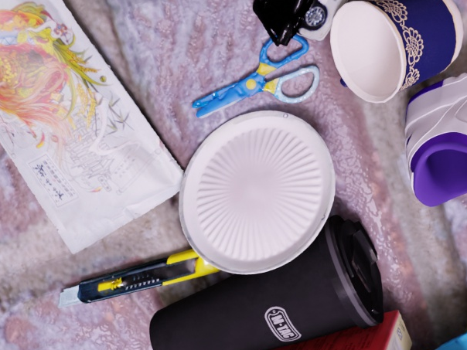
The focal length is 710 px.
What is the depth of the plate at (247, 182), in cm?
65.0
